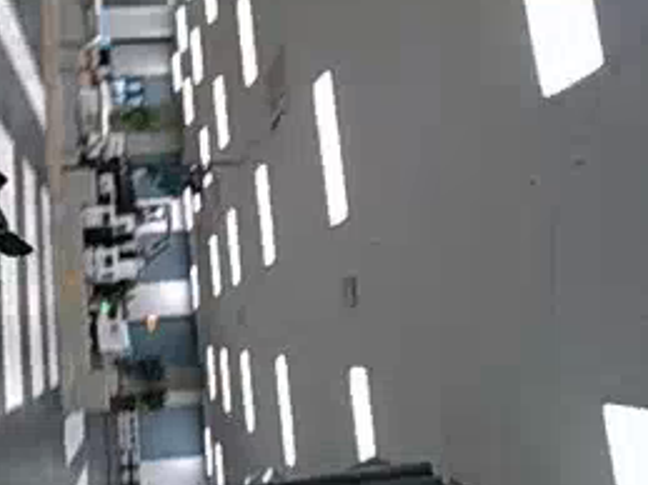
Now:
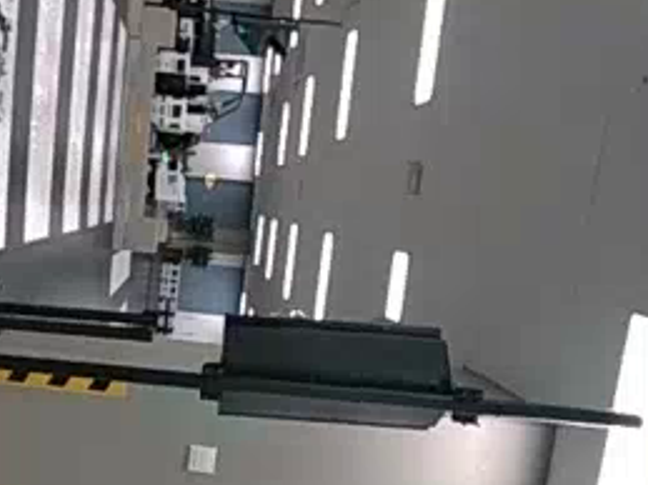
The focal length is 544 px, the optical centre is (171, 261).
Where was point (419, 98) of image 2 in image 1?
[333, 220]
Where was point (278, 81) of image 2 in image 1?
[201, 217]
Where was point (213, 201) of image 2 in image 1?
[158, 340]
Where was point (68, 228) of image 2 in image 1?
[12, 405]
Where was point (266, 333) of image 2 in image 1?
out of view
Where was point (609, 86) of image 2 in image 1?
[504, 190]
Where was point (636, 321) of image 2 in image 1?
[610, 411]
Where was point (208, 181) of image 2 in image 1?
[150, 323]
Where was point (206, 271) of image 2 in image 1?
[163, 412]
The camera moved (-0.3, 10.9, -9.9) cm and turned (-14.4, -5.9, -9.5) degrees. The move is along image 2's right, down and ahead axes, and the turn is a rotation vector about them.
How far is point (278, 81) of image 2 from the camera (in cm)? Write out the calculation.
Same point in image 1: (201, 217)
Lens distortion: small
Without the rotation = (201, 217) rotated by (14.4, 5.9, 9.5) degrees = (280, 83)
Parallax in x = 280 − 278 = 2 px, too small to triangulate
Estimated depth ≈ 1007.3 cm
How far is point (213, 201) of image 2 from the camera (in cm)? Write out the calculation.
Same point in image 1: (158, 340)
Lens distortion: small
Without the rotation = (158, 340) rotated by (14.4, 5.9, 9.5) degrees = (213, 204)
Parallax in y = 204 − 201 = 3 px, too small to triangulate
Estimated depth ≈ 1050.5 cm
